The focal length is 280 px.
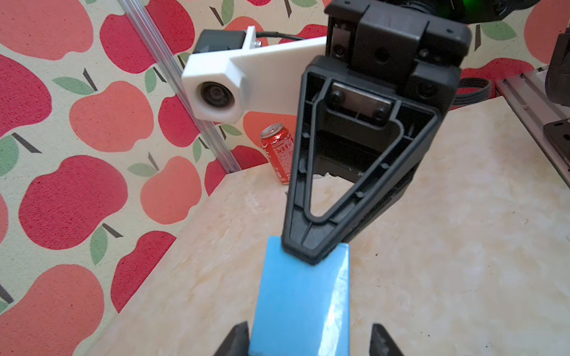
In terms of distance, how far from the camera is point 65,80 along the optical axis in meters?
0.603

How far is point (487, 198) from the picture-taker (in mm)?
347

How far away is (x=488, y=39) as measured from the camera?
1.717ft

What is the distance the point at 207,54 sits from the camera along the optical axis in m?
0.149

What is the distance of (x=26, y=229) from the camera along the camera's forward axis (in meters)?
0.505

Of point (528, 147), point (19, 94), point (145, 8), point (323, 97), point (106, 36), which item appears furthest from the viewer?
point (145, 8)

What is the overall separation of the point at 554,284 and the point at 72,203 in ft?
2.386

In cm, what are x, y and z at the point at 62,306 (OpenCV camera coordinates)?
(-37.9, 20.7, 52.0)

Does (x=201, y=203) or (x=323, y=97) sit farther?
(x=201, y=203)

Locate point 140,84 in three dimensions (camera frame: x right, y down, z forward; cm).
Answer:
(-35.7, -21.9, 74.0)

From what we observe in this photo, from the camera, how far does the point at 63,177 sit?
0.566 meters

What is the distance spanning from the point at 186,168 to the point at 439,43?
0.777 metres

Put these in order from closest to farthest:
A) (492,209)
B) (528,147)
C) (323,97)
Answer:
(323,97), (492,209), (528,147)

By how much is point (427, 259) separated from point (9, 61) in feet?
2.445

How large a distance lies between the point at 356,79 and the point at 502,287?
26.9cm

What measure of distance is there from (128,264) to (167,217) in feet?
0.435

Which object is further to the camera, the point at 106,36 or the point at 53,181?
the point at 106,36

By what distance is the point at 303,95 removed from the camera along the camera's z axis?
12.2 centimetres

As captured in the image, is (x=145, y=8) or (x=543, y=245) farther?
(x=145, y=8)

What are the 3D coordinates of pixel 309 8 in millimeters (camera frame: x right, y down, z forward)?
(56, -343, 604)

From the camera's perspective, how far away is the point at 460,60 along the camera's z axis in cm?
10.6

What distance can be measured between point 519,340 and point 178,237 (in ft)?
2.110

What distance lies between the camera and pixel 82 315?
54.3cm
